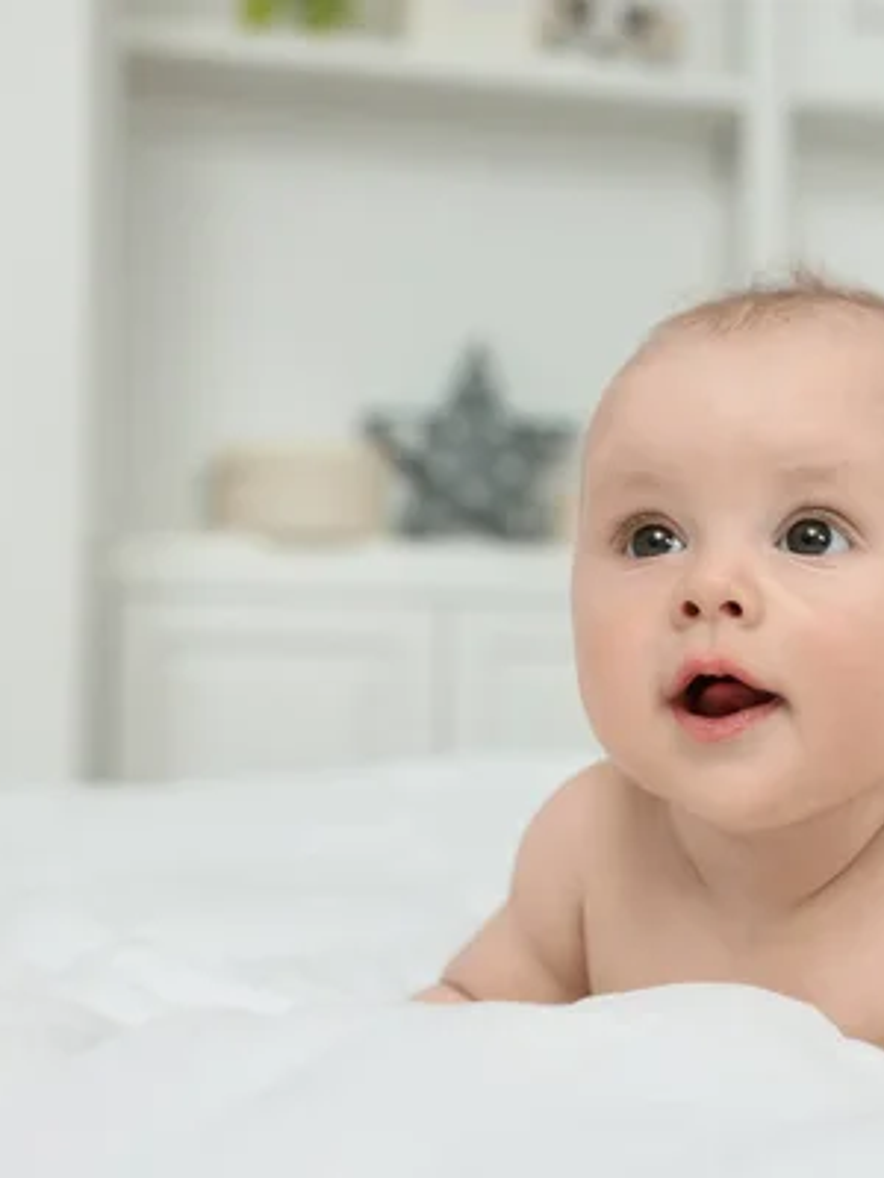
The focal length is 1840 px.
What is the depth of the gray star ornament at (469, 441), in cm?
247.5
